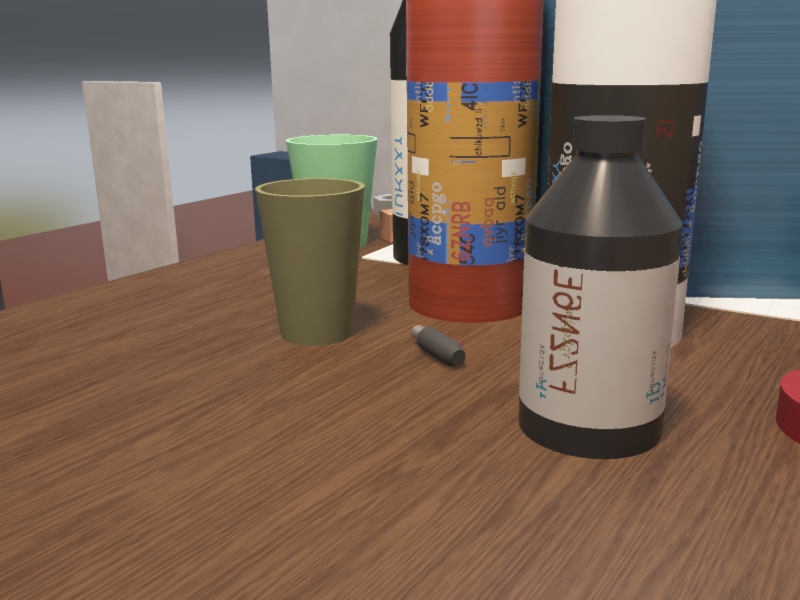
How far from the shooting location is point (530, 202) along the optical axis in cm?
52.0

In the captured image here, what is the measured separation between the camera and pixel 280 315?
0.491 metres

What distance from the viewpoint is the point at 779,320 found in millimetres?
522

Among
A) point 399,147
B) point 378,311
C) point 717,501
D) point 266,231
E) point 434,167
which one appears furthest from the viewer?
point 399,147

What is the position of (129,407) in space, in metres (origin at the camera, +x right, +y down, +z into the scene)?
(-0.140, 0.056, 0.406)

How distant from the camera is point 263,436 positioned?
1.225 feet

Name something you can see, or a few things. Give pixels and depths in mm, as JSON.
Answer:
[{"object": "cup", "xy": [313, 255], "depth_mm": 463}]

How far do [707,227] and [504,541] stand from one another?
34.5cm

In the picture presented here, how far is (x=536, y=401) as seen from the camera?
0.358 metres

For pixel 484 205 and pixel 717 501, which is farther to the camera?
pixel 484 205

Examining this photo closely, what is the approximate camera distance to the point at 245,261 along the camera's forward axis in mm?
685

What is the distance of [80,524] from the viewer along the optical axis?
12.03 inches

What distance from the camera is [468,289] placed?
51.8 cm

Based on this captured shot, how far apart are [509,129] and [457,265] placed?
9.3cm

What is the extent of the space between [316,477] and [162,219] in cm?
291.7

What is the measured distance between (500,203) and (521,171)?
25 millimetres

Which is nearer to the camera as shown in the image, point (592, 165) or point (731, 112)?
point (592, 165)

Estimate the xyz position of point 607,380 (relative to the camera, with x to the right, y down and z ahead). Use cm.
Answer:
(8.9, 3.5, 33.7)
